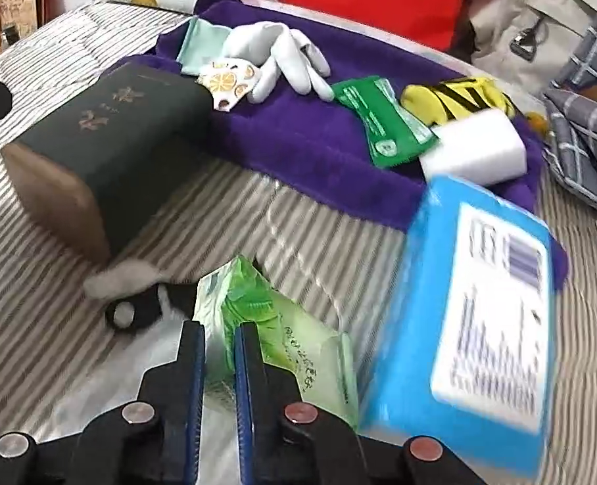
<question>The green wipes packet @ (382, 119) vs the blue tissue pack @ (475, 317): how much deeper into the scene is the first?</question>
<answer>around 14.3 centimetres</answer>
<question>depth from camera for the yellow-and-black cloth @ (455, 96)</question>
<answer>around 33.8 centimetres</answer>
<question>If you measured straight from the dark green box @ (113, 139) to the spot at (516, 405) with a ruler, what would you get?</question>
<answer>around 24.1 centimetres</answer>
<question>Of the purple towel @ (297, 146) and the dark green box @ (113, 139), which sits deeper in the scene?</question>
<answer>the purple towel</answer>
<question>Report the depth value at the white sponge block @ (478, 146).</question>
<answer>around 26.6 centimetres</answer>
